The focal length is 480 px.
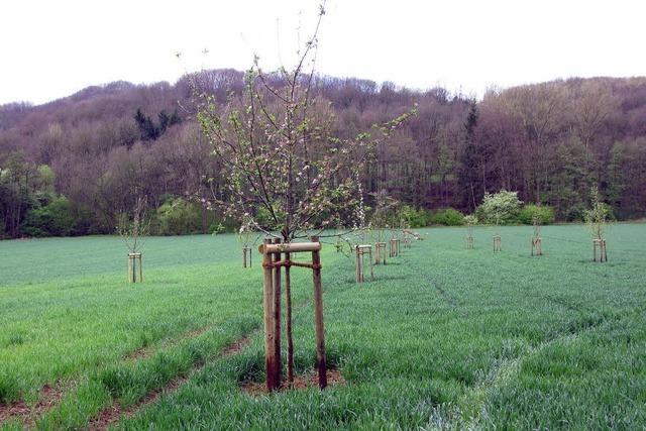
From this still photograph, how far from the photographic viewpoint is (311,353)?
254 inches

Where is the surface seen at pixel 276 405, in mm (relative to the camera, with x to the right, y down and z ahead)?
(-439, 1775, 4449)

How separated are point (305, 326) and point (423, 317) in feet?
7.57

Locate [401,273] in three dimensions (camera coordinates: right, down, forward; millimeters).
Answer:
(3213, 2363, 19531)

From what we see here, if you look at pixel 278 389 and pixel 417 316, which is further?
pixel 417 316

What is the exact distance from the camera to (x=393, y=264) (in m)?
23.9

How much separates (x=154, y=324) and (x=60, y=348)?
2.05 metres

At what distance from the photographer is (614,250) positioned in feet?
94.4

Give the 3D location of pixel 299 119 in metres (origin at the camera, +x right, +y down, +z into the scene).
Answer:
(-0.30, -1.22, 6.04)

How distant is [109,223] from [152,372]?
250ft

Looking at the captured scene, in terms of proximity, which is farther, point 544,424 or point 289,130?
point 289,130

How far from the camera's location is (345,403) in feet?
14.5

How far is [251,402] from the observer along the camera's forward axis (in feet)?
15.1

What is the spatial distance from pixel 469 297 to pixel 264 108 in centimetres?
831

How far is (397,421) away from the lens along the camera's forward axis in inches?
155

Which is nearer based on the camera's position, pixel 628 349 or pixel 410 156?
pixel 628 349

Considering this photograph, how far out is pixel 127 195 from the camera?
75.5 metres

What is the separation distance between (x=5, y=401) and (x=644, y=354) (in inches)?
294

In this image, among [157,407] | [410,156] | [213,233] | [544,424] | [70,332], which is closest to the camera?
[544,424]

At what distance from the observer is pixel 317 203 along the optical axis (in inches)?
227

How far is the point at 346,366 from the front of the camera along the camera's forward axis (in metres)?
5.82

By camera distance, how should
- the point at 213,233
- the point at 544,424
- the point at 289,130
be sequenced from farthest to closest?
the point at 213,233 → the point at 289,130 → the point at 544,424

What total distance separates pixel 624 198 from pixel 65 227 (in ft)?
290
